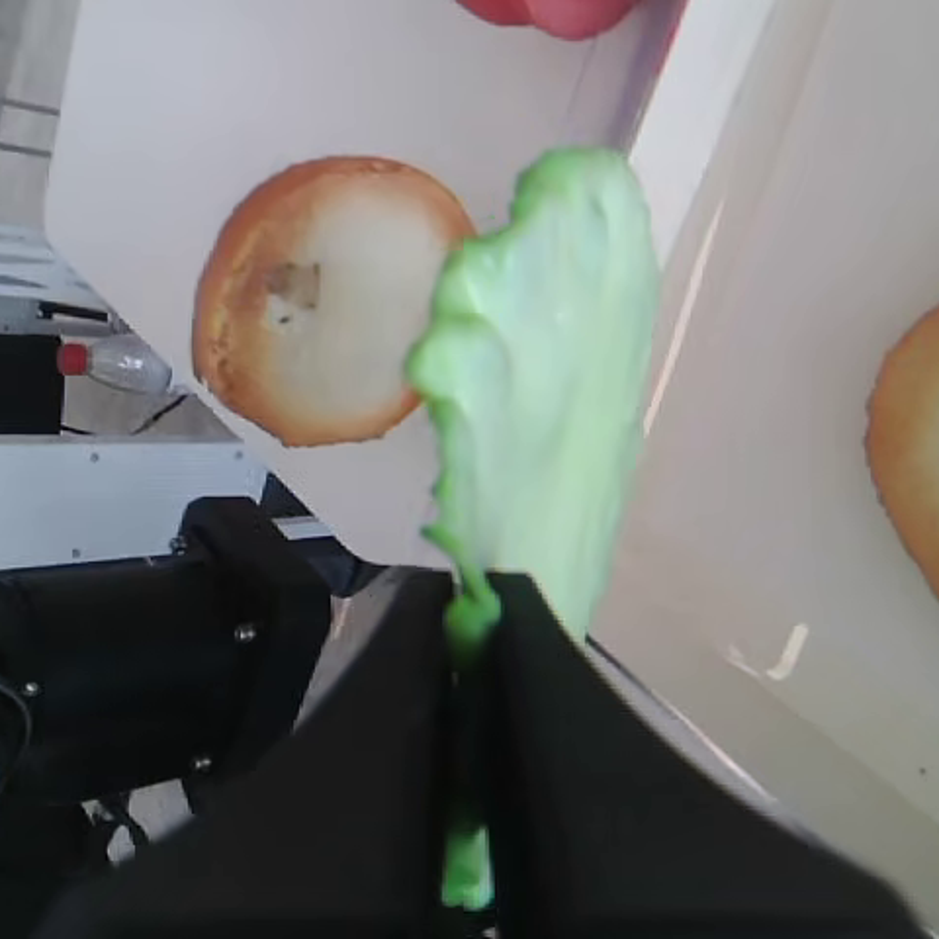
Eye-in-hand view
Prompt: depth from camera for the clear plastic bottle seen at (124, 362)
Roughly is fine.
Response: roughly 1043 mm

